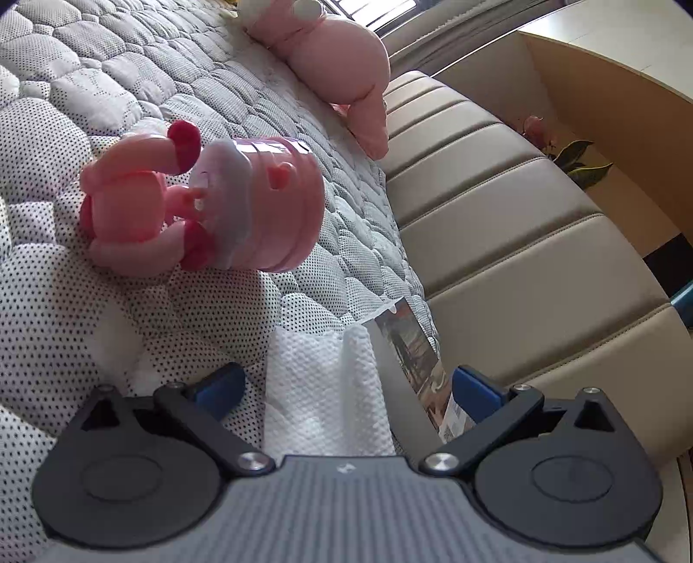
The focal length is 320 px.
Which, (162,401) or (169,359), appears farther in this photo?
(169,359)

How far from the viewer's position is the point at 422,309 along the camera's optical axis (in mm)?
401

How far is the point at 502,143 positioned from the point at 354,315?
53.3cm

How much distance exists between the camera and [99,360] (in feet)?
0.292

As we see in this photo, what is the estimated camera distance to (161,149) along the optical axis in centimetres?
9.8

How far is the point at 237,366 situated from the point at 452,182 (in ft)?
1.865

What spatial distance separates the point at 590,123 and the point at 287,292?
1.627 meters

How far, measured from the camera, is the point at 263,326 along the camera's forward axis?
17.4cm

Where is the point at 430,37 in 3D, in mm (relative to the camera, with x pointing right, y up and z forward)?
(503, 1562, 1460)

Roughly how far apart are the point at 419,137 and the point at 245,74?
0.496m

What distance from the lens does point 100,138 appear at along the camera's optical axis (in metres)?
0.127

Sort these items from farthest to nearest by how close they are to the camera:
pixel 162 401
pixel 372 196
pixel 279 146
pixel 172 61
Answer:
pixel 372 196 > pixel 172 61 > pixel 279 146 > pixel 162 401

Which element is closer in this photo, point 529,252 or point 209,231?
point 209,231

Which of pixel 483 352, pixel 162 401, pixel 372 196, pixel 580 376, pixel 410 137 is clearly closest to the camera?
pixel 162 401

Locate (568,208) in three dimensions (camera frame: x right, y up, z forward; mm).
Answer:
(340, 133, 402)

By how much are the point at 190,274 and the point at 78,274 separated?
0.060 m

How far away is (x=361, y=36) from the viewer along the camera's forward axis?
0.525 meters

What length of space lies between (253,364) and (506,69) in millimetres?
1566

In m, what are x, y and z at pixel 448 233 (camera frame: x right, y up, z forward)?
(0.171, 0.103, 0.526)

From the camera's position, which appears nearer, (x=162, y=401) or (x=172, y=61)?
(x=162, y=401)

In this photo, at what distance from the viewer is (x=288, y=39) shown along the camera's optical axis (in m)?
0.516

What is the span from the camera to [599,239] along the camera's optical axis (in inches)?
13.75

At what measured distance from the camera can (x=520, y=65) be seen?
1.035 meters
